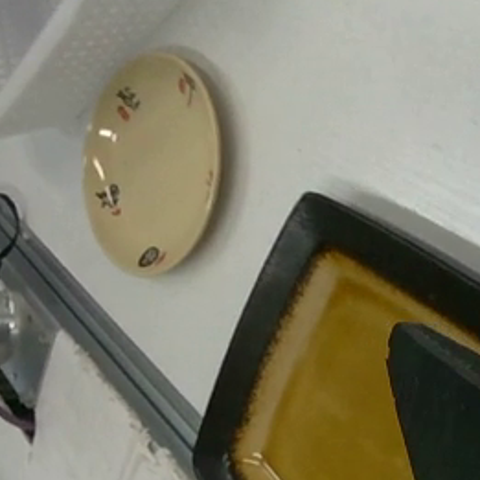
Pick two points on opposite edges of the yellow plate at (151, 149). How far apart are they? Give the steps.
True span ≈ 15.0 cm
Opposite edges: (151, 54), (151, 274)
Apparent span = 274 − 54 = 220 px
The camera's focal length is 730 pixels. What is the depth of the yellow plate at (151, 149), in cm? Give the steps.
Depth = focal length × true span ÷ apparent span = 730 × 15.0 ÷ 220 = 49.8 cm
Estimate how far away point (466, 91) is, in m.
0.330
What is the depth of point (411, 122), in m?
0.351
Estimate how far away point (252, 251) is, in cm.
43.2
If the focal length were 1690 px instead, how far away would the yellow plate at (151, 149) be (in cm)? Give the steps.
Depth = focal length × true span ÷ apparent span = 1690 × 15.0 ÷ 220 = 115.2 cm
